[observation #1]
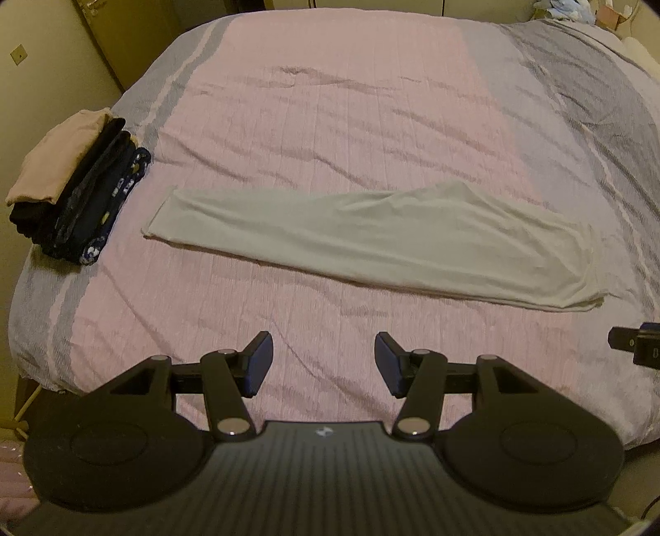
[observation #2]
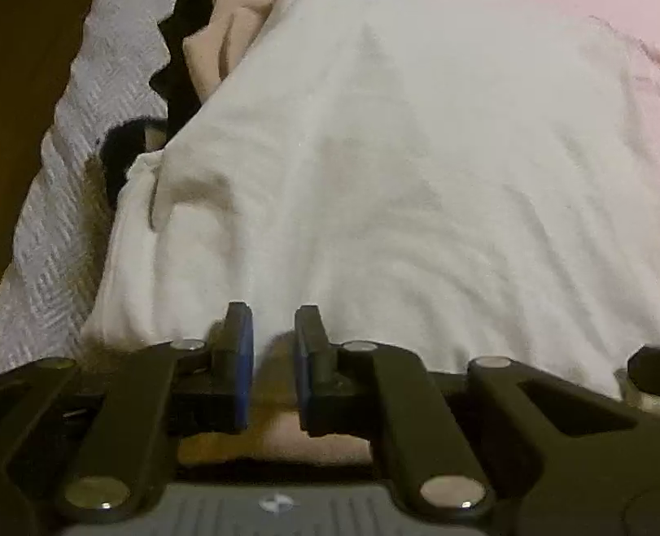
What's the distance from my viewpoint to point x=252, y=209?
About 16.6cm.
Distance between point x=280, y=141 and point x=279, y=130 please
About 0.4cm.
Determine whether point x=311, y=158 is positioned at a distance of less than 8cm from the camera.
No.
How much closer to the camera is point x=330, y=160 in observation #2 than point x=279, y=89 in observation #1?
48.3cm.
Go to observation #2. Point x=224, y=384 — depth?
About 10.2cm.
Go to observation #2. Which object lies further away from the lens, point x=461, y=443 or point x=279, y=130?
Point x=279, y=130.
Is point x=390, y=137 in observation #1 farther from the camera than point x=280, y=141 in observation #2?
Yes.
